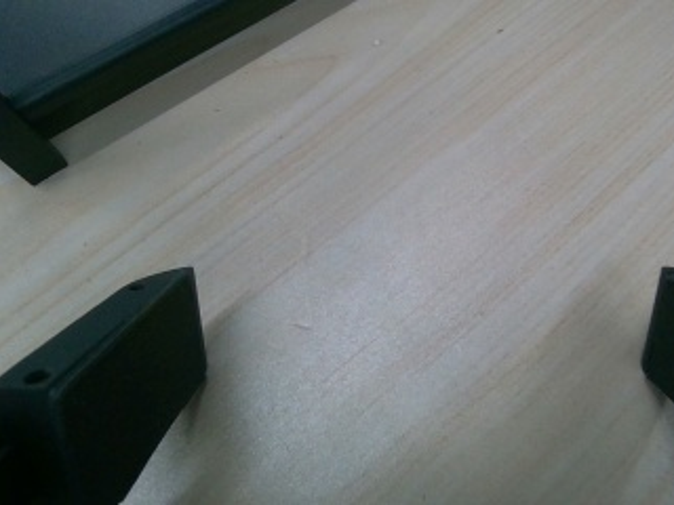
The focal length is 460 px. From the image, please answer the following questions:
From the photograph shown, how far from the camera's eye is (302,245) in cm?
14.1

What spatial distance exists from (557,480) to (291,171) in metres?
0.12

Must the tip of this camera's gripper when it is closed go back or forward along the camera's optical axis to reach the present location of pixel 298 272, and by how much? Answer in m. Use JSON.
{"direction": "forward", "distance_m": 0.025}

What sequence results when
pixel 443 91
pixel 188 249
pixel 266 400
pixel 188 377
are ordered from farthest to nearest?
1. pixel 443 91
2. pixel 188 249
3. pixel 266 400
4. pixel 188 377

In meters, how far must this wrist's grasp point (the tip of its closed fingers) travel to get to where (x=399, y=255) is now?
0.03

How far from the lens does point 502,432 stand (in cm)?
11.2

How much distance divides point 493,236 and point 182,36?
12.8 cm

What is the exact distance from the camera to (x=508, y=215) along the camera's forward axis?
140 mm

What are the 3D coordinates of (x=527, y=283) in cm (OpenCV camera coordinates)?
(5.6, 0.9, 13.0)

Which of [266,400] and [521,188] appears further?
[521,188]

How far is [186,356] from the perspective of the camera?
0.302 feet

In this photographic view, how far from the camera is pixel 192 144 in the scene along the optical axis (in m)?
0.16

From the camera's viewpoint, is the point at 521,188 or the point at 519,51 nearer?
the point at 521,188

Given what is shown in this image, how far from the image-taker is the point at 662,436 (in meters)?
0.11

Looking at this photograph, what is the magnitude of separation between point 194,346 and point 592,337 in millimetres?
103

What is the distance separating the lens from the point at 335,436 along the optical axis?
4.52 inches

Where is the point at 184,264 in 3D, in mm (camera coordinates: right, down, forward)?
(-45, 3, 141)

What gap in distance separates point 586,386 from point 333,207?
0.292 feet

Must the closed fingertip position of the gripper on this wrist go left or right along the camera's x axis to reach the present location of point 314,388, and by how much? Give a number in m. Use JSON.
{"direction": "left", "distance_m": 0.025}

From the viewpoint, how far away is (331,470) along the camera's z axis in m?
0.11

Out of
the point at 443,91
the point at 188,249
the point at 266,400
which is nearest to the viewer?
the point at 266,400

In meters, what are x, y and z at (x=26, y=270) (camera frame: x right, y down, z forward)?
(-0.092, 0.005, 0.143)

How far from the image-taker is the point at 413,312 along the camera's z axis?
12.8 centimetres

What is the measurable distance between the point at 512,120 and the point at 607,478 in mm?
115

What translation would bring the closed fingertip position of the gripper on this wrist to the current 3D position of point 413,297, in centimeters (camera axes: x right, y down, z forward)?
(0.3, 0.5, 1.8)

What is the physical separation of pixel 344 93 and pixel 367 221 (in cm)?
5.6

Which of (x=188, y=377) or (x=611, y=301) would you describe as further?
(x=611, y=301)
